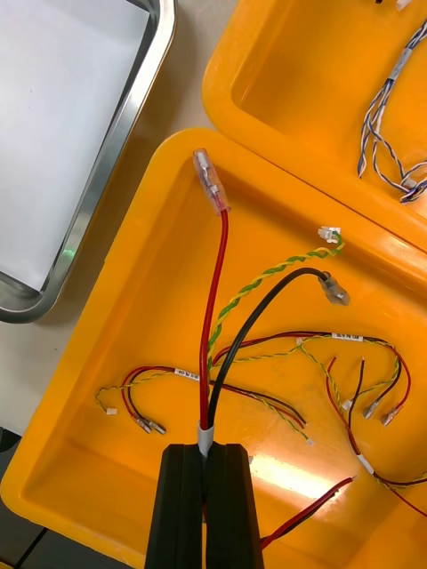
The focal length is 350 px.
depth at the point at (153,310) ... 28.2 cm
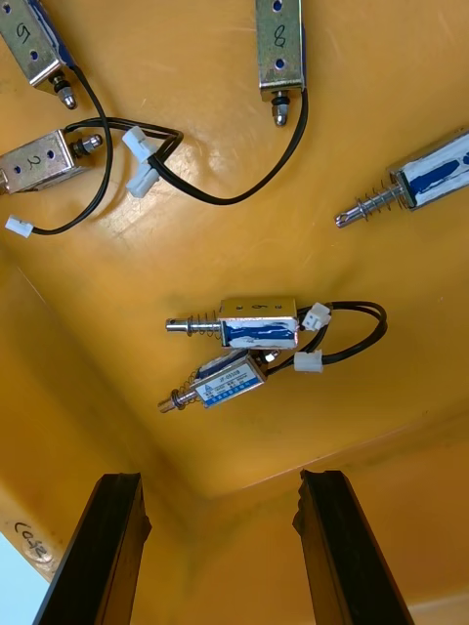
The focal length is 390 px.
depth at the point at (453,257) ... 14.1 cm
